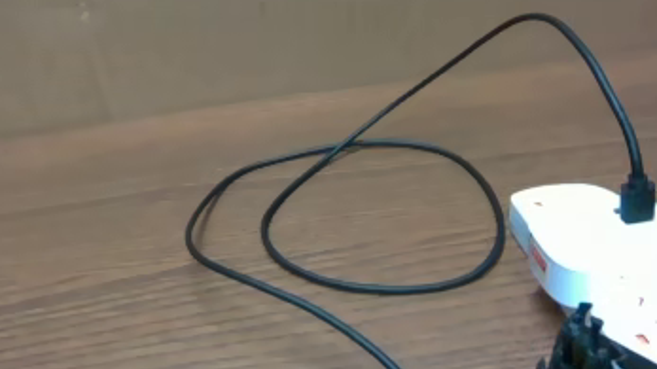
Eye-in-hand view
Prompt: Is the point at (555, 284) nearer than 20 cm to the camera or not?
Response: nope

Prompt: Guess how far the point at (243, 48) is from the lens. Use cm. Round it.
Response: ~60 cm

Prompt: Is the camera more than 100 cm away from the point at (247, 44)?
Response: nope

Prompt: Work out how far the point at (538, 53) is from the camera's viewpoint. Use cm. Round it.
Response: ~64 cm

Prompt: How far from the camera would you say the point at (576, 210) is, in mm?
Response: ~340 mm

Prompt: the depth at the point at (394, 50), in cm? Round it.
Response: ~62 cm

